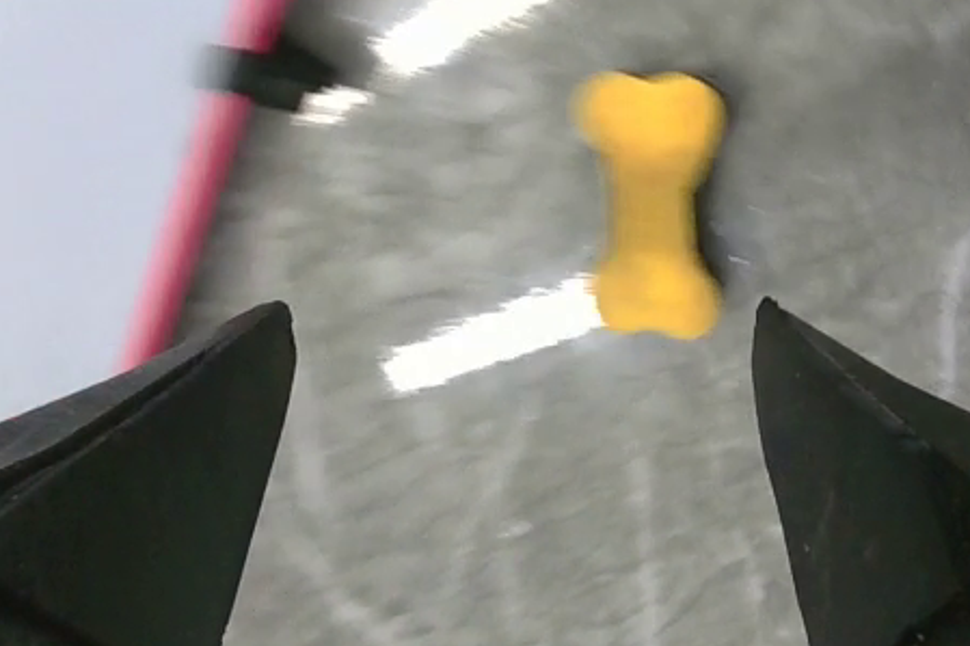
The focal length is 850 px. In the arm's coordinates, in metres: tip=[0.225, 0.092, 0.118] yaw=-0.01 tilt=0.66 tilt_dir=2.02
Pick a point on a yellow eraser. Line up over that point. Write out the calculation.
Yellow eraser: at (653, 130)
Spot straight below the gripper: (637, 201)
Gap right in the picture ~ 0.004 m
Gap up in the picture ~ 0.020 m
Picture right, in the arm's axes = (cos(yaw), sin(yaw)) = (cos(-0.01), sin(-0.01)) = (1.000, -0.010)
Picture up, in the arm's axes = (-sin(yaw), cos(yaw)) = (0.010, 1.000)
Move = gap right * picture right + gap up * picture up = 0.004 * (1.000, -0.010) + 0.020 * (0.010, 1.000) = (0.004, 0.020) m
Goal = tip + move = (0.225, 0.092) + (0.004, 0.020) = (0.229, 0.112) m
Length of the move = sqrt(0.004**2 + 0.020**2) = 0.02040 m
Lined up before the move (within 0.02 m)? 0.02040 >= 0.02, so no
